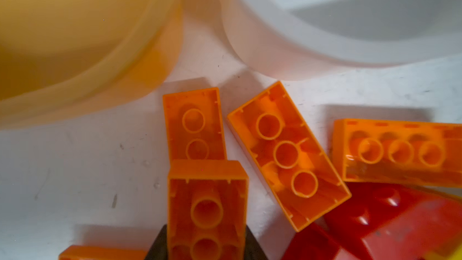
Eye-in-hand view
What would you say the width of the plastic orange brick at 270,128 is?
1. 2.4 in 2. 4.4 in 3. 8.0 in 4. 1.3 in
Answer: 4
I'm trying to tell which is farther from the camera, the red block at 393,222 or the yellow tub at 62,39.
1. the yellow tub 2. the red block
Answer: 1
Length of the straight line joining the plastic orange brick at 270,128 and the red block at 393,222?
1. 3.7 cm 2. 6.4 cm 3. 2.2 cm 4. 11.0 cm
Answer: 2
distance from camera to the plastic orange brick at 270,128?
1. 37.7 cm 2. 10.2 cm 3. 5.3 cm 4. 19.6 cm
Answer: 2
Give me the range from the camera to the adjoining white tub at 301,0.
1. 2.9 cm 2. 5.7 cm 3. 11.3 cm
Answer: 3
